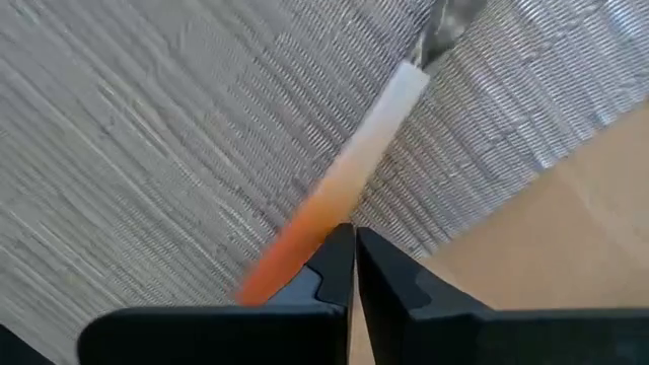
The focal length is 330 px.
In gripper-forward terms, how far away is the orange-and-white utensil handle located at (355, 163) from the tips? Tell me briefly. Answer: Roughly 0.6cm.
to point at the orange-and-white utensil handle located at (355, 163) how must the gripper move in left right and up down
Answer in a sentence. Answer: Correction is 0.1cm left and 2.4cm up.
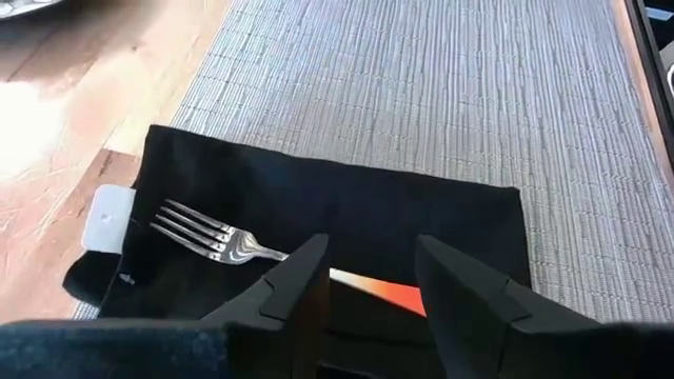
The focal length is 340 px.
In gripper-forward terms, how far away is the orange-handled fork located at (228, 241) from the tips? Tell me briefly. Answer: Roughly 7.6cm.
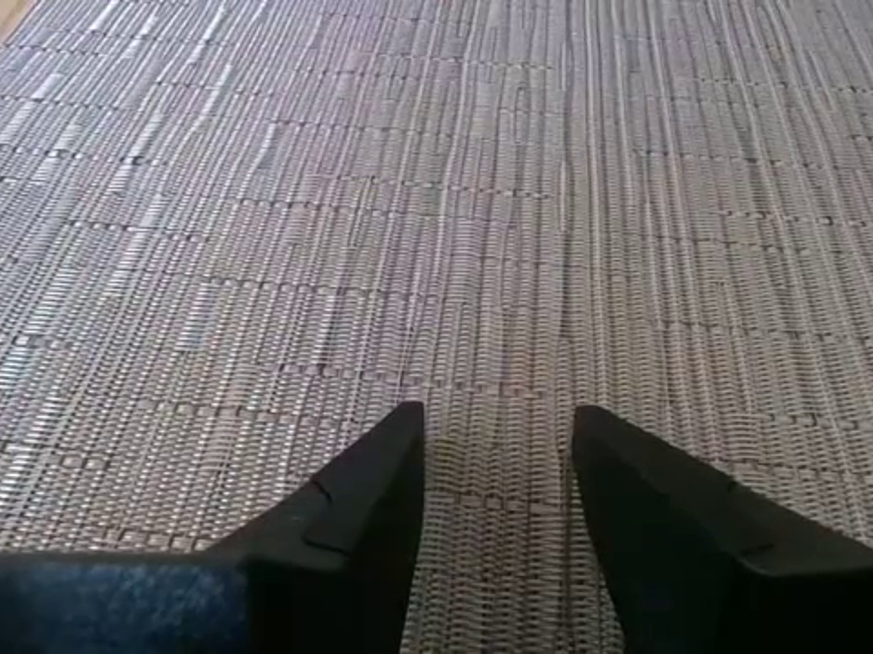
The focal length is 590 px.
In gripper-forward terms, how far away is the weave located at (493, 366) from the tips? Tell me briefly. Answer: Roughly 2.6cm.
